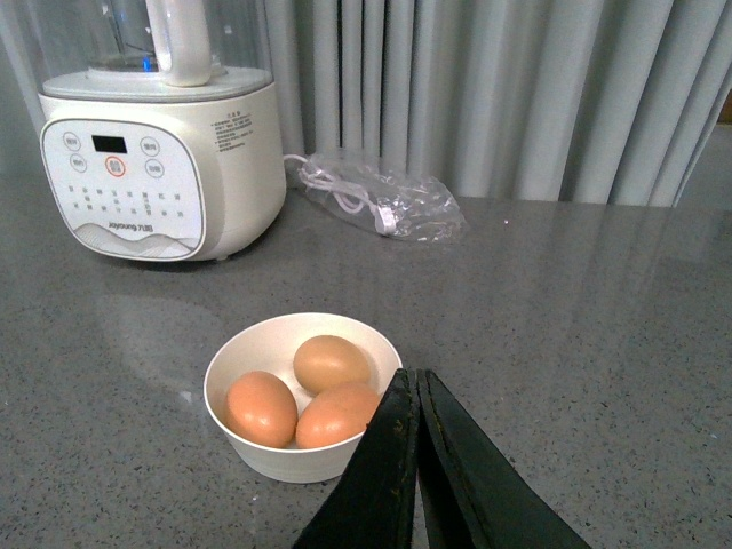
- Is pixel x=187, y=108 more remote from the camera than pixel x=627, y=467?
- yep
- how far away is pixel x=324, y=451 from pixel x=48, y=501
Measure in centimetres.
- 16.3cm
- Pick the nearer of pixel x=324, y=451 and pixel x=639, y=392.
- Going with pixel x=324, y=451.
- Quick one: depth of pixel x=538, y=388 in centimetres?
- Looks like 33.7cm.
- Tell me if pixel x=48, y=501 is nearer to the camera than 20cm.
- nope
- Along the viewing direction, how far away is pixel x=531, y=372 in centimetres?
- It's roughly 35.2cm from the lens.
